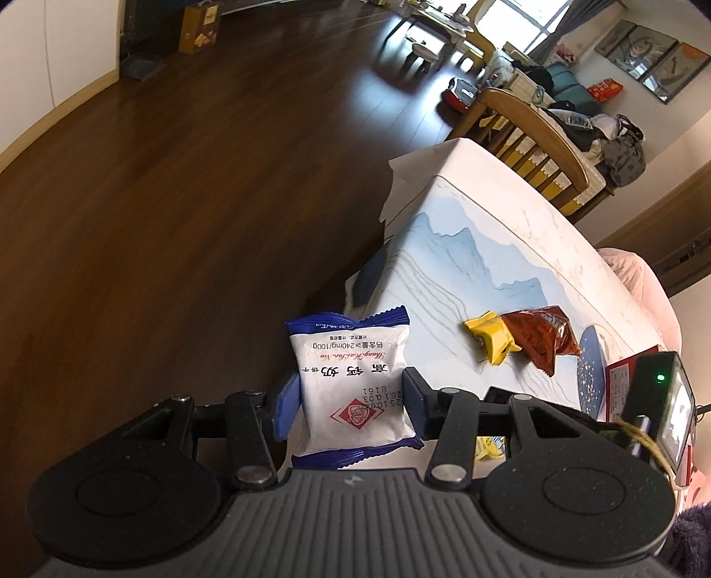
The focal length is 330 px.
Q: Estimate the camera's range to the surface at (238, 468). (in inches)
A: 2.4 inches
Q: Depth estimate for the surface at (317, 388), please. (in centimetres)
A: 14.4 centimetres
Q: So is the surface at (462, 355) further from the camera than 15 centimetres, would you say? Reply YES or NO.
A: YES
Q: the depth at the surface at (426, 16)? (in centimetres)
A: 223.8 centimetres
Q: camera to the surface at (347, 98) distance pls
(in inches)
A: 68.7 inches
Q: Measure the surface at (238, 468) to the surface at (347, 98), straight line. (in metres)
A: 2.083 metres
